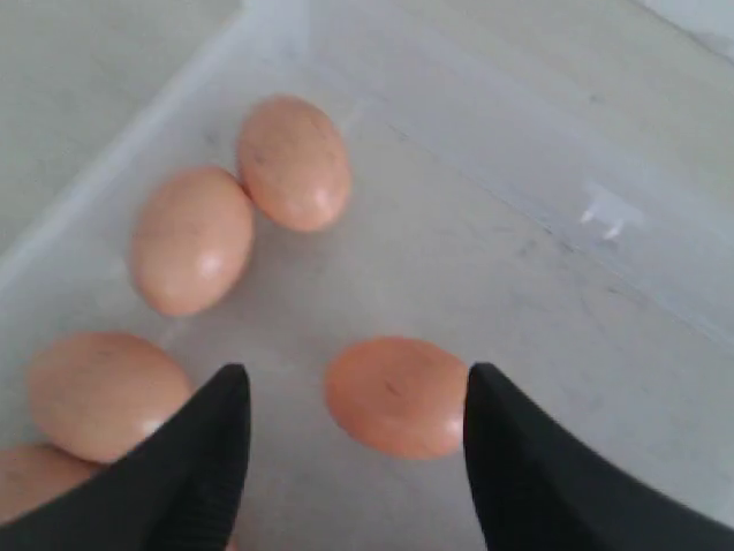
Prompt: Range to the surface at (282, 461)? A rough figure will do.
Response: Roughly 227 mm from the viewpoint.

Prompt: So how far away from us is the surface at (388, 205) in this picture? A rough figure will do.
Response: Its depth is about 254 mm.

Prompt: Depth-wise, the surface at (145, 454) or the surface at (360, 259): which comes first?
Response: The surface at (145, 454), I think.

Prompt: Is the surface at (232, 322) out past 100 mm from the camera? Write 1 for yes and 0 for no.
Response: 1

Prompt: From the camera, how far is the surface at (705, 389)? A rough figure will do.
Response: The surface at (705, 389) sits about 246 mm away.

